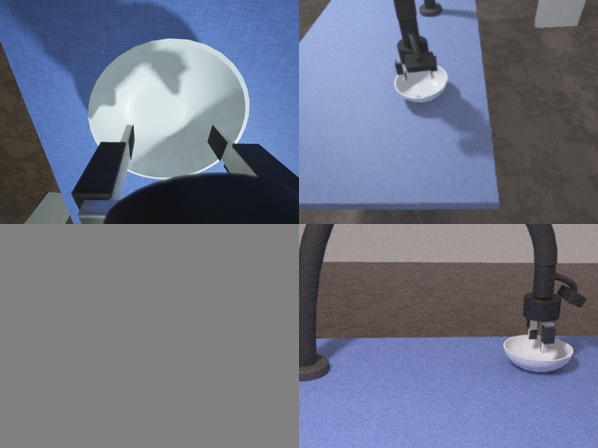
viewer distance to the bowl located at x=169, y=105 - 13.8 centimetres
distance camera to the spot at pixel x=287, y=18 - 10.4 centimetres
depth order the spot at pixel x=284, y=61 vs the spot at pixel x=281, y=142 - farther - the spot at pixel x=281, y=142
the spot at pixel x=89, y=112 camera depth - 10.1 centimetres
